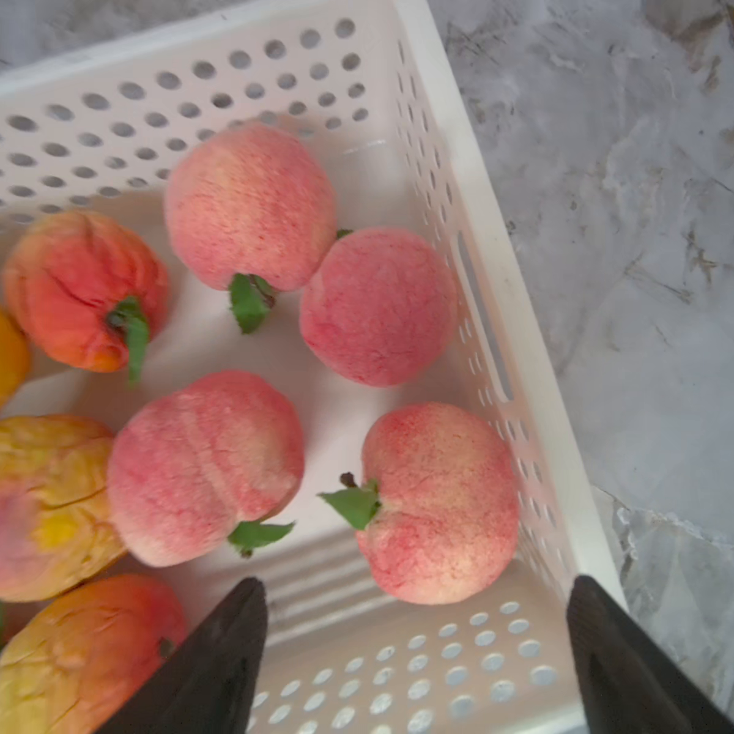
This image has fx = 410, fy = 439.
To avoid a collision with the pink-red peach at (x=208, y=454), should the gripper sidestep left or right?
Right
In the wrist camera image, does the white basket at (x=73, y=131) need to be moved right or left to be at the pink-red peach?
Right
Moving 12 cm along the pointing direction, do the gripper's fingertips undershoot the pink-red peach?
No
